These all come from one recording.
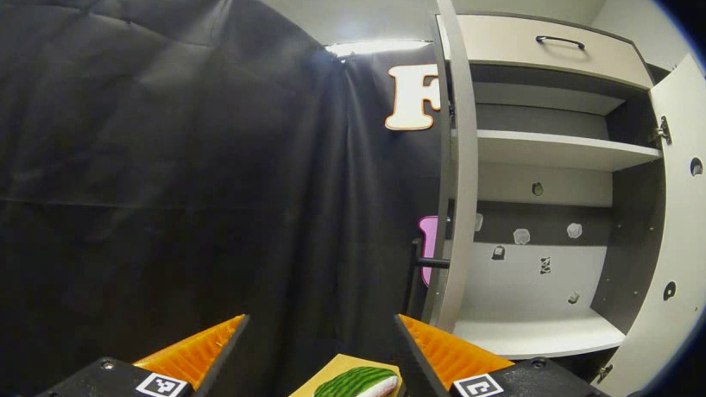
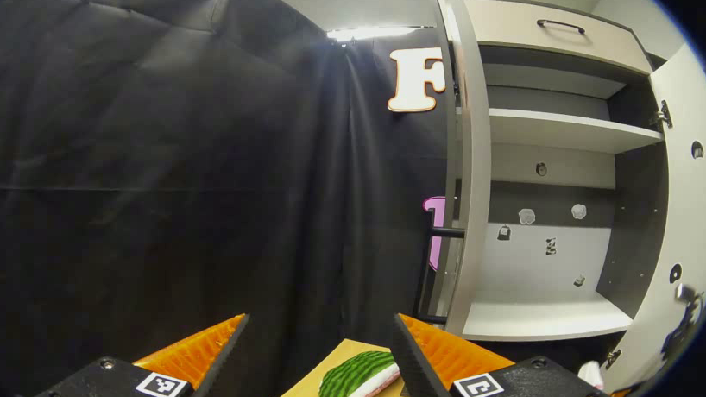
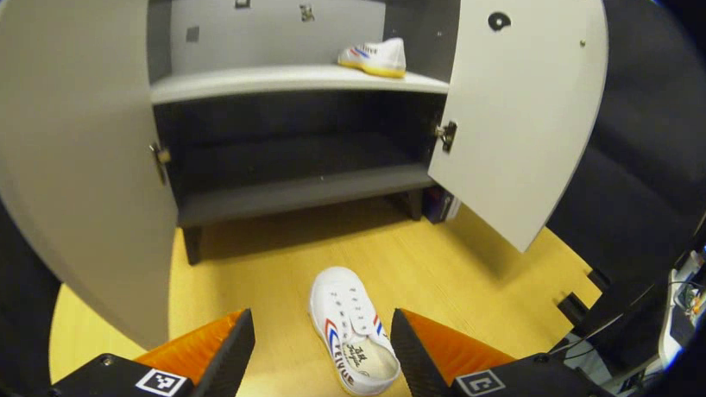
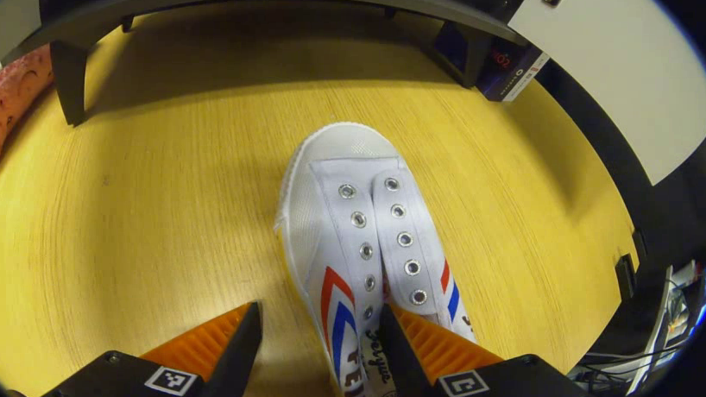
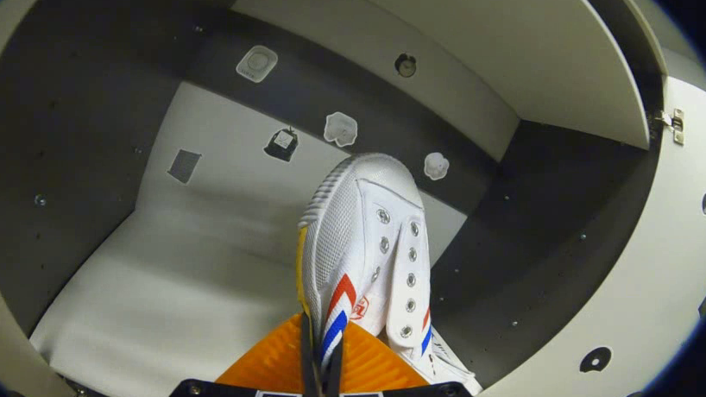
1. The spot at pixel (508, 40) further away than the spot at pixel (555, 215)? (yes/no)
No
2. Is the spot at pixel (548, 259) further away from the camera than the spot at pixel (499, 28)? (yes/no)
Yes
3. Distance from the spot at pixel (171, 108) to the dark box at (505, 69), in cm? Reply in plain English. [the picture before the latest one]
Straight line: 40.1 centimeters.
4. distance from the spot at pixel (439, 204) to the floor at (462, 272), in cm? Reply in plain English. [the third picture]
approx 17.1 centimeters
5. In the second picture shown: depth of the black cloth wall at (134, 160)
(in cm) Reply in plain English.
31.3 centimeters, roughly.
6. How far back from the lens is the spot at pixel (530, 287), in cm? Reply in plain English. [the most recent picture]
It's 32.2 centimeters away.
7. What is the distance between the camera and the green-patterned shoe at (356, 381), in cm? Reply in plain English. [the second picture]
Around 62.9 centimeters.
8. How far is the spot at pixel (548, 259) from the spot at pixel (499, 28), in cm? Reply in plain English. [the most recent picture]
Straight line: 35.6 centimeters.
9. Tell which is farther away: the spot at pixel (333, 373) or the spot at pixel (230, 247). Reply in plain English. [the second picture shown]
My answer is the spot at pixel (333, 373).
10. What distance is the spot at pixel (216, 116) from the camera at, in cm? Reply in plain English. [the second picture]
It's 47.3 centimeters away.
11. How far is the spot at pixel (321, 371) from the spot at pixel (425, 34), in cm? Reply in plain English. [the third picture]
Roughly 63.6 centimeters in a straight line.
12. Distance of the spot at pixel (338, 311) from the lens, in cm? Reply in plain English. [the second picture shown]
I'd say 118.5 centimeters.
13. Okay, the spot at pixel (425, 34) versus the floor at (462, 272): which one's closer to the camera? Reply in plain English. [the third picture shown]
I'd say the spot at pixel (425, 34).
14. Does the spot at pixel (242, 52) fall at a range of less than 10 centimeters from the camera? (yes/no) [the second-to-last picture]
No
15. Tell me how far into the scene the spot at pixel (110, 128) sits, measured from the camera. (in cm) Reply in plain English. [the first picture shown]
27.0 centimeters or so.
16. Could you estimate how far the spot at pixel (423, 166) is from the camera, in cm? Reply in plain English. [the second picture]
About 105.0 centimeters.
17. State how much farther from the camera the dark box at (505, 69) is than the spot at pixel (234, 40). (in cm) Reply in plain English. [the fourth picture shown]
Depth difference is 4.2 centimeters.
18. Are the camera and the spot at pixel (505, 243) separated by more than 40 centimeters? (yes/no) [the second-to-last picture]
No
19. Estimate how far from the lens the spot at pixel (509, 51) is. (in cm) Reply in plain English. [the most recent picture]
It's about 30.0 centimeters away.
